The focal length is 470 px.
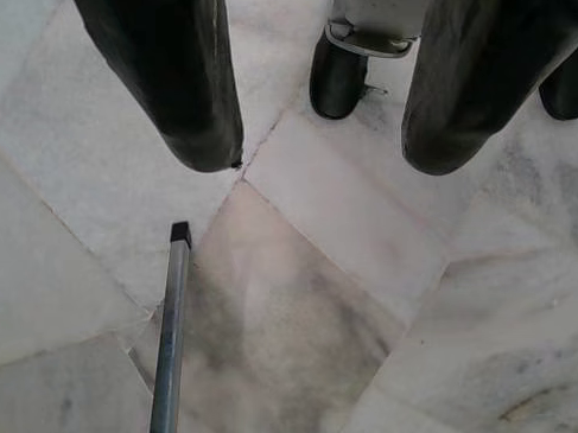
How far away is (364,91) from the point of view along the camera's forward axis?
23.98 inches

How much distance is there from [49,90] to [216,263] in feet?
1.026

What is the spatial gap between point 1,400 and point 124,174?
34.4 cm

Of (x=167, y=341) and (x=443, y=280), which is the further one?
(x=443, y=280)

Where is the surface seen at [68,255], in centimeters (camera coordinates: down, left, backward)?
(5.1, 29.0, -63.4)

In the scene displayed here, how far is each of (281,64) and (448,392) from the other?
1.620 feet

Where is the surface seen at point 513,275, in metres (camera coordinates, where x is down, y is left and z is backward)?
(0.080, -0.304, -0.630)

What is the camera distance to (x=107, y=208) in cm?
62.9

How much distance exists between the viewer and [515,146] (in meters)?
0.616

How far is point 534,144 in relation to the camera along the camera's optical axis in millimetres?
615

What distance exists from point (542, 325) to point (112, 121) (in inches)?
25.22

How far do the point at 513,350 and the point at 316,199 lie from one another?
34.1 centimetres

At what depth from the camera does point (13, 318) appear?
0.640 meters

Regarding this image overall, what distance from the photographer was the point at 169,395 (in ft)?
1.412

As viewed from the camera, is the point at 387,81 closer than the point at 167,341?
No

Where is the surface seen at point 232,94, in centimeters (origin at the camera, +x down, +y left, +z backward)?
(-2.3, 1.1, -8.9)

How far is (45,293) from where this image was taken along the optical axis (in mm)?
637

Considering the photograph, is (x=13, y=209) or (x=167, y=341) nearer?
(x=167, y=341)

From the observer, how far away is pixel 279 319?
25.07 inches

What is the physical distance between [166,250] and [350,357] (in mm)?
284

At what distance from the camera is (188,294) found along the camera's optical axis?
635 millimetres
